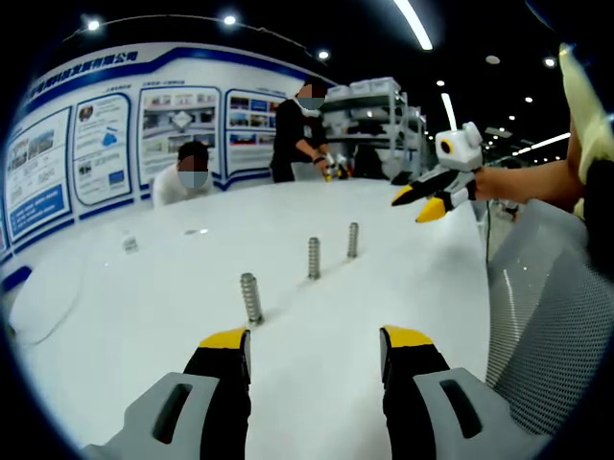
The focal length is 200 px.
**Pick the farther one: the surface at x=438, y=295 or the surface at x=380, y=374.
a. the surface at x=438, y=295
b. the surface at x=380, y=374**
a

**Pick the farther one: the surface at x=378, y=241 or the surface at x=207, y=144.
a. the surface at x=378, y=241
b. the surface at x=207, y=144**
b

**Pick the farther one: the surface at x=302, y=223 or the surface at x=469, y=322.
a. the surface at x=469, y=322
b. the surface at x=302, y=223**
b

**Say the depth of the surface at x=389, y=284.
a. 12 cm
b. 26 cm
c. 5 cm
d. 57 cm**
b

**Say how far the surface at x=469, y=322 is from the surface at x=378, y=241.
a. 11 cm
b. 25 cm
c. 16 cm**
b

